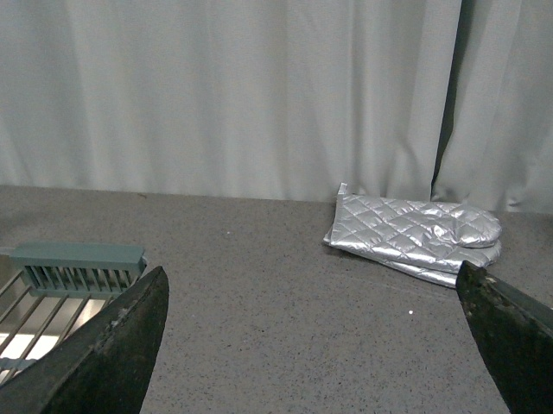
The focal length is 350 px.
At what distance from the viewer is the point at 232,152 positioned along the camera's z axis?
615 millimetres

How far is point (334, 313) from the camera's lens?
0.432 meters

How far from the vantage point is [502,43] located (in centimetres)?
48.9

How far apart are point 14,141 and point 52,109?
0.111 meters

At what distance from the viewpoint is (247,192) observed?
2.162 feet

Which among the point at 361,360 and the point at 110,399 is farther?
the point at 361,360

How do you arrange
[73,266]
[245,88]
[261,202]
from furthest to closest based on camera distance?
1. [261,202]
2. [245,88]
3. [73,266]

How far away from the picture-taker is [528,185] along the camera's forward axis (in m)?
0.617

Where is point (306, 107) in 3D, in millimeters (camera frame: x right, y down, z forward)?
(49, -171, 563)

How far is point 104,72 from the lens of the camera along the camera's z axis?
1.817 feet

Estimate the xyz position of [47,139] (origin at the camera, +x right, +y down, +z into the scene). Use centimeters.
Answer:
(-41.8, -13.3, 62.4)

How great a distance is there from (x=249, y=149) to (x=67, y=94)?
0.318m

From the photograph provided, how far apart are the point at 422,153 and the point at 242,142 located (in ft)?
1.015

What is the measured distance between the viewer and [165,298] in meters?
0.096

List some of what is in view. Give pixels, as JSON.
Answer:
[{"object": "wire rack", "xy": [78, 263]}]

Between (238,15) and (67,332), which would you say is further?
(238,15)

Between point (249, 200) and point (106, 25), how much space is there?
14.16 inches

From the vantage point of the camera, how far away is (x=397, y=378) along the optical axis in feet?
1.184
